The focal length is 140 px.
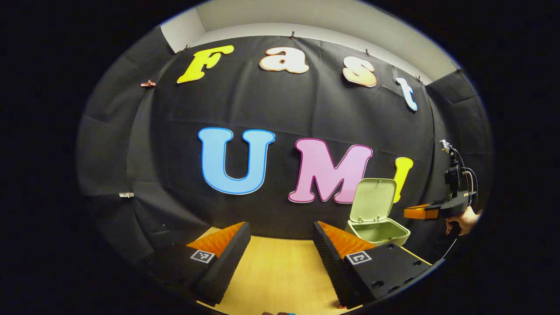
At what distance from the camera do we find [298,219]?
1.906 feet

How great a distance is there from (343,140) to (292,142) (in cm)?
21.3

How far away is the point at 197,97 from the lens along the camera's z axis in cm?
51.7

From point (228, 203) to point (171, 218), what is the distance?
0.39 m

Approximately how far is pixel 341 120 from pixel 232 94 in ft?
1.60

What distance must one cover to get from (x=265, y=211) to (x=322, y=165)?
329 millimetres

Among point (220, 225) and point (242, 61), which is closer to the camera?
point (242, 61)

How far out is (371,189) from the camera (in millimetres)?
424

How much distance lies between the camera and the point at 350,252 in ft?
0.23

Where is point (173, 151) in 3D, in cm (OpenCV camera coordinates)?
(-53.8, -6.1, 54.0)

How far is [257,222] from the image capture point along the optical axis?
59.4 centimetres

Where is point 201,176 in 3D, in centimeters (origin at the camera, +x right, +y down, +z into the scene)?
(-35.3, 7.6, 54.6)

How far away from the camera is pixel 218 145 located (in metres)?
0.53

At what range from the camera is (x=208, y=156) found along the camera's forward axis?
53.1cm

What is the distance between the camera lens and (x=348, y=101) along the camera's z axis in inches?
20.75

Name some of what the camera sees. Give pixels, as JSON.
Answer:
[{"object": "table", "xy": [280, 271]}]
